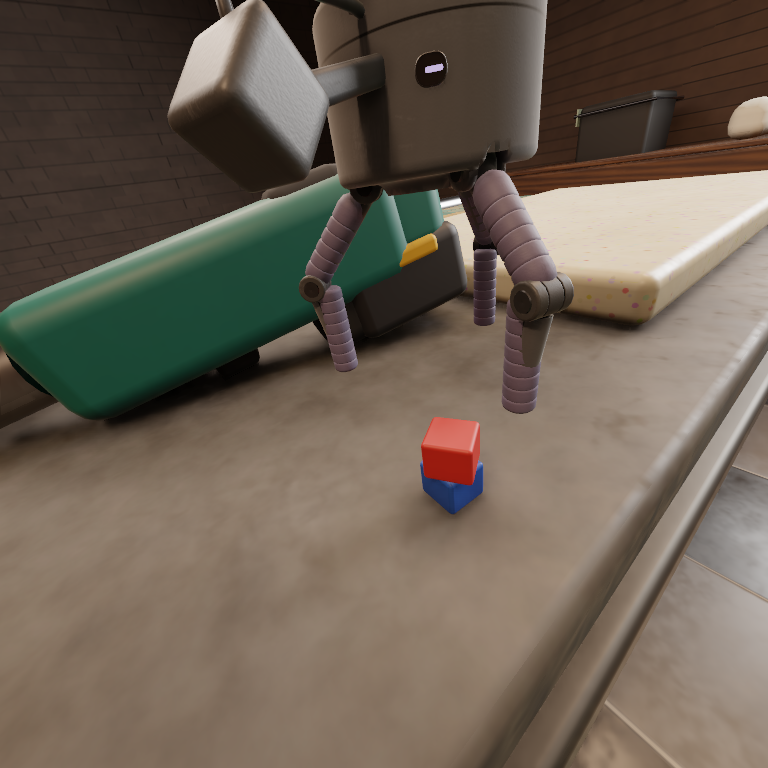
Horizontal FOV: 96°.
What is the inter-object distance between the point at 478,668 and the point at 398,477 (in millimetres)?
133

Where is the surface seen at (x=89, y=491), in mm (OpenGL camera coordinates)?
(-271, -99, -318)

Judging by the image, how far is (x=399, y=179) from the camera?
122 mm

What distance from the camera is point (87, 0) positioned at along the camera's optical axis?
2.979 metres

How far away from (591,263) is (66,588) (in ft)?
2.081

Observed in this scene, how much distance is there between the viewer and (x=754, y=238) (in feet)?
2.334

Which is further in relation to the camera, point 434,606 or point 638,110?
point 638,110

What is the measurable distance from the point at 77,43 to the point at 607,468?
499.9 centimetres

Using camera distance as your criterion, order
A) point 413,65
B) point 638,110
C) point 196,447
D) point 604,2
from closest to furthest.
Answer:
point 413,65, point 196,447, point 638,110, point 604,2

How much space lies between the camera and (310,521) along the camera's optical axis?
25.4 centimetres

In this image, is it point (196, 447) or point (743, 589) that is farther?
point (743, 589)

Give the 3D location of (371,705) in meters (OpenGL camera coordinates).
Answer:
(-0.006, -0.148, -0.159)

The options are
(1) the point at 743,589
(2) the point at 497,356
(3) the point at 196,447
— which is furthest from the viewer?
(1) the point at 743,589

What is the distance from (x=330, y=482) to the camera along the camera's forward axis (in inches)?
11.22

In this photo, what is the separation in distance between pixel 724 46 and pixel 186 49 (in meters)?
4.509

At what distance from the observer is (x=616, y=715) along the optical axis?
0.747 metres

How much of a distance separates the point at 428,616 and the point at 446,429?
0.348 ft

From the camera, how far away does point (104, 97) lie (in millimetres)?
3221

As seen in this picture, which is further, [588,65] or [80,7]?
[80,7]

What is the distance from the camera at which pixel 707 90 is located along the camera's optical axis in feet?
7.716

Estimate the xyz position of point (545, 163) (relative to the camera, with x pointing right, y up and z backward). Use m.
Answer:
(1.545, 2.110, -3.304)

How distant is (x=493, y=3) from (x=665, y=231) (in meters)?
0.664

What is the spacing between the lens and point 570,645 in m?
0.193
